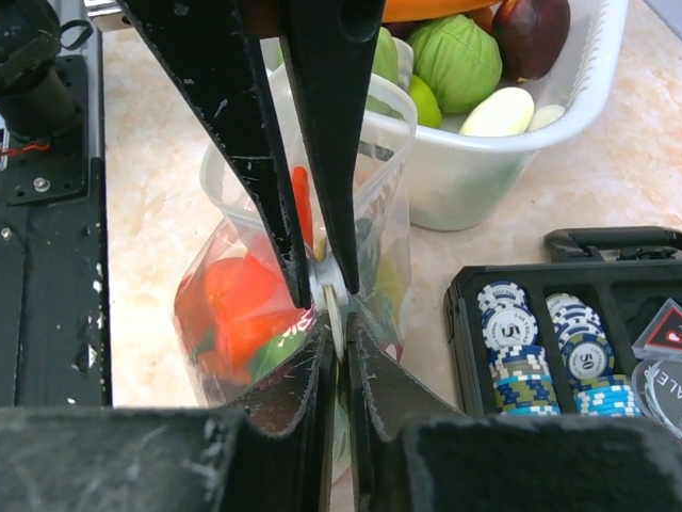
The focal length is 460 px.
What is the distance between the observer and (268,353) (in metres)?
0.18

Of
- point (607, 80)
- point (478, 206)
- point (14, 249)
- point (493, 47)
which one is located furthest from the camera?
point (493, 47)

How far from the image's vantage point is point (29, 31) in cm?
37.6

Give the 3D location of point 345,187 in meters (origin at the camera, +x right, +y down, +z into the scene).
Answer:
(0.001, -0.016, 0.108)

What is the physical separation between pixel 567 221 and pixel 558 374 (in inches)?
7.27

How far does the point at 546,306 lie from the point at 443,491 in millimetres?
336

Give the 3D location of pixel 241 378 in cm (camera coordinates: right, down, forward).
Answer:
(-4.0, 4.9, 18.5)

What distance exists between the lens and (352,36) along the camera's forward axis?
0.08 m

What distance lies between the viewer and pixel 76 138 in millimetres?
464

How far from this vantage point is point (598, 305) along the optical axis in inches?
13.34

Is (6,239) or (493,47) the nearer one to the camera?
(6,239)

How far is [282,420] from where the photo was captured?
7.0cm

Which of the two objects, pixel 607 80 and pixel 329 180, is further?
pixel 607 80

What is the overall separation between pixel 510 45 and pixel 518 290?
25.7 centimetres

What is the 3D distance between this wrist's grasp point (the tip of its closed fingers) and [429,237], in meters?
0.29

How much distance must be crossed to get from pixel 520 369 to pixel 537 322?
0.05 metres

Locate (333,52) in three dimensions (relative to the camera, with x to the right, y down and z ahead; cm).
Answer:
(-0.1, -3.7, 8.5)

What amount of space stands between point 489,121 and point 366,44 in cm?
37.1

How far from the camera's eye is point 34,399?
34.7 centimetres

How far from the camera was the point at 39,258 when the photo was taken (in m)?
0.41

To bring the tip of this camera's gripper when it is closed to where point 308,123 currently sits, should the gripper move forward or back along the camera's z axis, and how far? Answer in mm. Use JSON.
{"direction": "back", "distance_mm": 54}

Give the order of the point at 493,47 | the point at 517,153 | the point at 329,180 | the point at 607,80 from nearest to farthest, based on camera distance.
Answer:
the point at 329,180
the point at 517,153
the point at 607,80
the point at 493,47

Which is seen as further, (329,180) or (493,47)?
(493,47)

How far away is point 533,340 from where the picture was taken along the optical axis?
32.6 centimetres

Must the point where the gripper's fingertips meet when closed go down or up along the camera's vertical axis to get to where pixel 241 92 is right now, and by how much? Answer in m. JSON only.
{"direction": "up", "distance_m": 0.052}

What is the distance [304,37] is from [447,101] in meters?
0.40

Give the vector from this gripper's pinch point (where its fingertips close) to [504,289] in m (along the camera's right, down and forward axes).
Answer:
(0.123, 0.004, 0.193)
